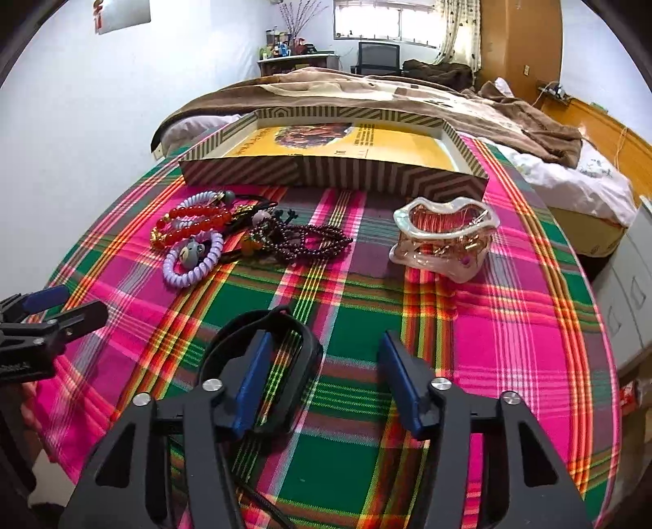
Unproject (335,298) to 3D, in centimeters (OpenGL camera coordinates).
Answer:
(0.7, -1.5, -14.7)

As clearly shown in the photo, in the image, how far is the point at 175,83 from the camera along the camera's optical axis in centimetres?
106.3

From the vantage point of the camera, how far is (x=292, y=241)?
177 millimetres

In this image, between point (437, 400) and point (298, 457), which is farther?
point (298, 457)

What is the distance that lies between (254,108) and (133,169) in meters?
0.976

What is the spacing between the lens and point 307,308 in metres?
0.143

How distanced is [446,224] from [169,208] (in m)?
0.264

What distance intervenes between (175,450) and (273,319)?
90mm

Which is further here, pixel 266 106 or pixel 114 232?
pixel 266 106

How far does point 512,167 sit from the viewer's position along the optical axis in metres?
0.292

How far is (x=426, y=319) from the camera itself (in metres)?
0.134

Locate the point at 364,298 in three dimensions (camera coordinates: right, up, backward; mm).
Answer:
(24, -15, -147)

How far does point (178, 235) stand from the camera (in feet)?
0.573

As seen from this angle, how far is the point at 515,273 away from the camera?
0.502 feet

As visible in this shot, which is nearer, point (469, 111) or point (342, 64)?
point (469, 111)

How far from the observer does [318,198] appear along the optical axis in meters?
0.220

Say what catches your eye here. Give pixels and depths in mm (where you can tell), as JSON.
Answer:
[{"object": "striped shallow box", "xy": [334, 173], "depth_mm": 213}, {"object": "red bead bracelet", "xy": [196, 219]}, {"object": "wavy glass dish", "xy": [444, 240]}, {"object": "bear charm", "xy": [192, 260], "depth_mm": 162}, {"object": "plaid cloth", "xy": [367, 317], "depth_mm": 138}, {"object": "black band", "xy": [304, 366]}]
